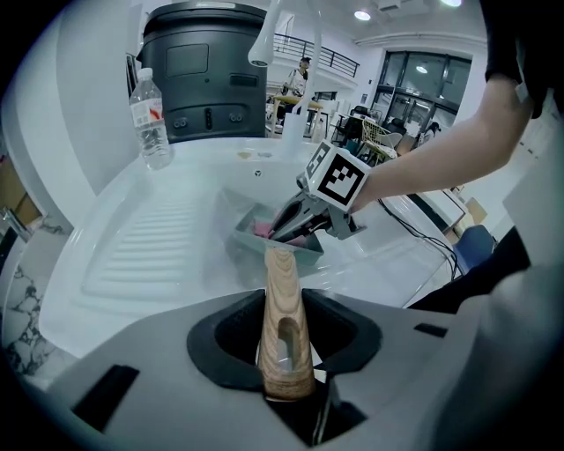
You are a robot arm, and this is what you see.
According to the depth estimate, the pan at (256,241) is 20.6 cm from the camera.
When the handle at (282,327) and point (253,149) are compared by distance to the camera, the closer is the handle at (282,327).
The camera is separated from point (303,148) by 39.0 cm.
